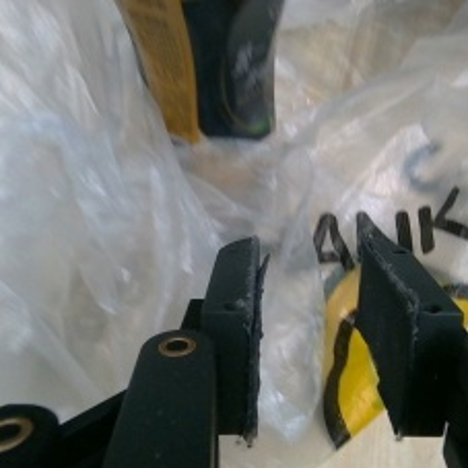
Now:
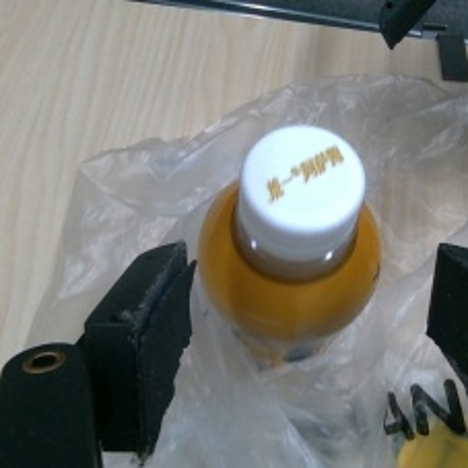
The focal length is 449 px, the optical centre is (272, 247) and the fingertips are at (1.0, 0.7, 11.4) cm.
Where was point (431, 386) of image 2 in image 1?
[379, 215]
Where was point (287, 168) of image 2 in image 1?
out of view
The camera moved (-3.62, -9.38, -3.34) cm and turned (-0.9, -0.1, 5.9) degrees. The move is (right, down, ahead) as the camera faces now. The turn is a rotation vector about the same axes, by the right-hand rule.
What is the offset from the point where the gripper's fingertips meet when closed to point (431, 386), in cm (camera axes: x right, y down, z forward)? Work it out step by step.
In image 1: (379, 215)
Lens distortion: small
With the camera's turn undone = (379, 215) rotated by (0.9, 0.1, -5.9) degrees = (376, 197)
Shift in y = 197 - 386 = -189 px
Pixels from centre = 197 - 247 = -50 px
Depth = (focal length × move down - pixels from centre × move ahead) / shift = (449 × (-9.38) - (-50) × (-3.34)) / (-189) = (-4211.62 - 167) / (-189) = -4378.62 / (-189) = 23.2 cm
Right of the camera = (x - centre x) × depth / focal length = (431 - 272) × 23.2 / 449 = 8.2 cm
Down from the camera = (y - centre y) × depth / focal length = (386 - 247) × 23.2 / 449 = 7.2 cm
Offset = (right, down, depth) - fingertips = (8.2, 7.2, 23.2) - (1.0, 0.7, 11.4) = (7.2, 6.5, 11.8) cm
If I closed now, would that point be between the fingertips? no
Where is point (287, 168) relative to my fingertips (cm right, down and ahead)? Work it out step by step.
In image 1: out of view, so can't triangulate
Depth by eye ≈ 10.4 cm
Right of the camera = (x - centre x) × depth / focal length = (287 - 272) × 10.4 / 449 = 0.3 cm
Down from the camera = (y - centre y) × depth / focal length = (168 - 247) × 10.4 / 449 = -1.8 cm
Offset = (right, down, depth) - fingertips = (0.3, -1.8, 10.4) - (1.0, 0.7, 11.4) = (-0.7, -2.5, -1.0) cm
If I closed now, would that point be between the fingertips? no
